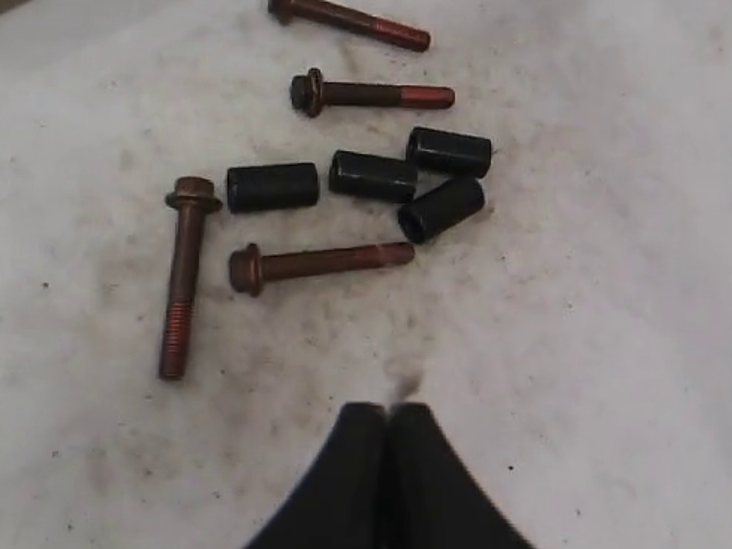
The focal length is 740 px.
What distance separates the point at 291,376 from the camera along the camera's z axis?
27.7cm

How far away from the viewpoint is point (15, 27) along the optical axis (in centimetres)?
29.0

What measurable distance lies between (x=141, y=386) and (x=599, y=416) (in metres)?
0.18

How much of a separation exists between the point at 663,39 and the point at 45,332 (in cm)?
32.7

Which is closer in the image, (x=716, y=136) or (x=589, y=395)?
(x=589, y=395)

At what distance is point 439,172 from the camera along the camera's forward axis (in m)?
0.32

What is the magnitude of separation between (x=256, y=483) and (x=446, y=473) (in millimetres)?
182

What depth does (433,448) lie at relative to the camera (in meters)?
0.10

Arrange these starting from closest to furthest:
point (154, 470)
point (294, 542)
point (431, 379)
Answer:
point (294, 542) → point (154, 470) → point (431, 379)

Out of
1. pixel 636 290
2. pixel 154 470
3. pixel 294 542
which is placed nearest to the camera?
pixel 294 542

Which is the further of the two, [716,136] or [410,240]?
[716,136]

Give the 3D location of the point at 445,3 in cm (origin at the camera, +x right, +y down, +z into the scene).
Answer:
(3.8, -13.1, 35.3)

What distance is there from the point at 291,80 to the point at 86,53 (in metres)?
0.08

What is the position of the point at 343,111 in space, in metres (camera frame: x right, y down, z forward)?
(-0.010, -0.071, 0.318)

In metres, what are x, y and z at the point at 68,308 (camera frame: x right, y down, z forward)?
(-0.105, 0.012, 0.262)

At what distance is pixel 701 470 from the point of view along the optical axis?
312mm

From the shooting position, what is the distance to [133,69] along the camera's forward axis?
298 mm

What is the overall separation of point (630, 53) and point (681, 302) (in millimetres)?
132

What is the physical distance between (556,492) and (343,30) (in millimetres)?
216

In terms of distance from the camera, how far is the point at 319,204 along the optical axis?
0.989ft

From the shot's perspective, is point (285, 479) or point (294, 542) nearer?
point (294, 542)

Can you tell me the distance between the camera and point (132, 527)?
0.25 metres

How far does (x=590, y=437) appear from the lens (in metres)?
0.30
